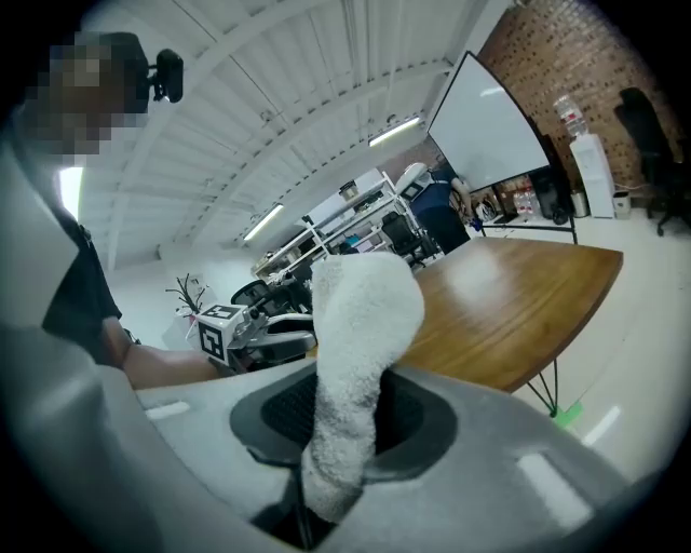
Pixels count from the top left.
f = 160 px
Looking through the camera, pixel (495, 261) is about 39 cm away.
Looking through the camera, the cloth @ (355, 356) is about 7 cm away.
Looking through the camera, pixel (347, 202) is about 331 cm away.
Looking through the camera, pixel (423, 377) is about 7 cm away.
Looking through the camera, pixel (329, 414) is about 7 cm away.
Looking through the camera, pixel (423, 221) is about 141 cm away.
